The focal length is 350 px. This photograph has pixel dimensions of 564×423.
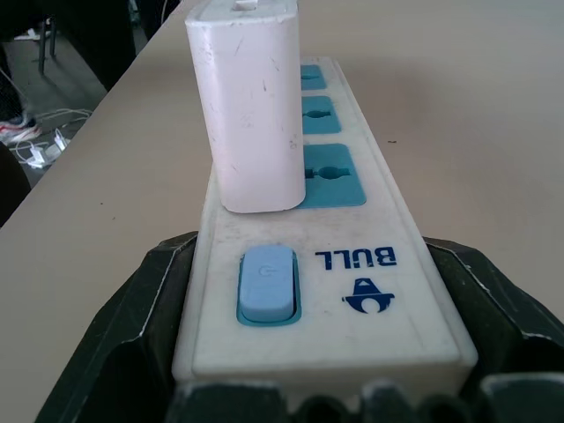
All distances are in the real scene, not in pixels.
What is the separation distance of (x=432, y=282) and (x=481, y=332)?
1.3cm

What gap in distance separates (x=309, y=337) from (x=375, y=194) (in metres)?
0.05

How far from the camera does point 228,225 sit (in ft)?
0.28

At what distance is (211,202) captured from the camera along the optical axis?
0.09 m

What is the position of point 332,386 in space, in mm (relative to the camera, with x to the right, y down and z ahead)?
(10, 32, 63)

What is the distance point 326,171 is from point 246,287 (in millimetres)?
49

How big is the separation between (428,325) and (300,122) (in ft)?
0.17

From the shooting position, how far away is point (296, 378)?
62 mm

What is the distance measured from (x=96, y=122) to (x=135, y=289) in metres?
0.19

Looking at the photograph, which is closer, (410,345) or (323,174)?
(410,345)

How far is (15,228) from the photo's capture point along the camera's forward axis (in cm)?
15.0

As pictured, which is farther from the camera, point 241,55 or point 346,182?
point 346,182

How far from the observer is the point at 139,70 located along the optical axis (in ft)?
0.94

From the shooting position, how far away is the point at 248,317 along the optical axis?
6.7 cm

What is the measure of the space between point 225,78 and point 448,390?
75 mm

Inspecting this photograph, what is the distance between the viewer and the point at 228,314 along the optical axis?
2.71 inches

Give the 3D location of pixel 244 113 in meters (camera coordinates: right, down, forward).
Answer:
(-0.007, -0.021, 0.075)

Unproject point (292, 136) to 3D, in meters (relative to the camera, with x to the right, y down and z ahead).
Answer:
(0.003, -0.017, 0.080)

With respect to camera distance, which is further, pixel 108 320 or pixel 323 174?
pixel 323 174

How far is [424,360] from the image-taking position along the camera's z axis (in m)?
0.06

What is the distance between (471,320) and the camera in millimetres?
67
